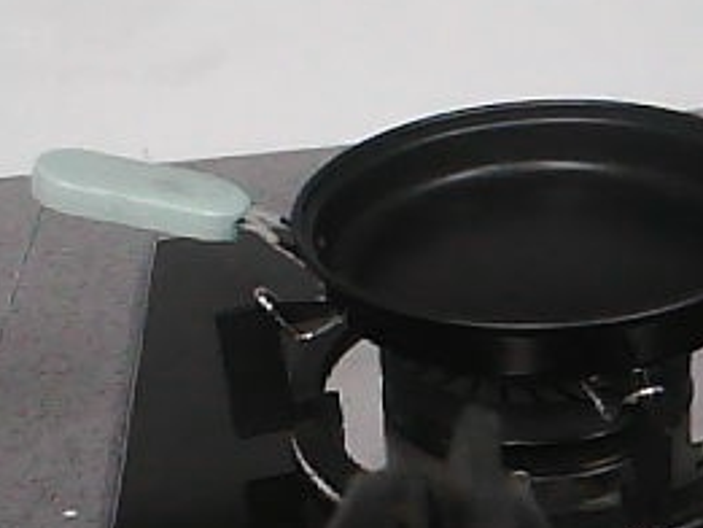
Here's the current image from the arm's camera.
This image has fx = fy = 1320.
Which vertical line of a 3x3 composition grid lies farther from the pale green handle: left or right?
right

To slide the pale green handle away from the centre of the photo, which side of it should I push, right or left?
right

